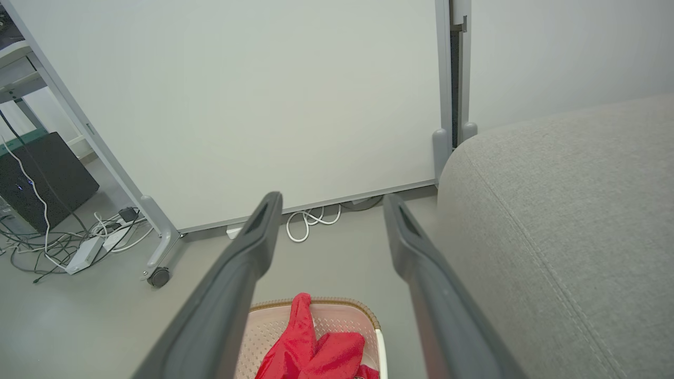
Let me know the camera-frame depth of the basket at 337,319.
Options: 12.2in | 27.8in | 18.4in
18.4in
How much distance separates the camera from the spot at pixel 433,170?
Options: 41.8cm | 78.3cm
78.3cm
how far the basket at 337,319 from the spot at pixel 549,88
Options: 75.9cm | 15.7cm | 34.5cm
75.9cm
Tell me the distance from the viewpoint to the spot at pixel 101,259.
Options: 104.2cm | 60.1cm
104.2cm
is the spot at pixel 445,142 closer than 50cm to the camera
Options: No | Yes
No
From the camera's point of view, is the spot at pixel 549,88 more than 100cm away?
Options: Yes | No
No
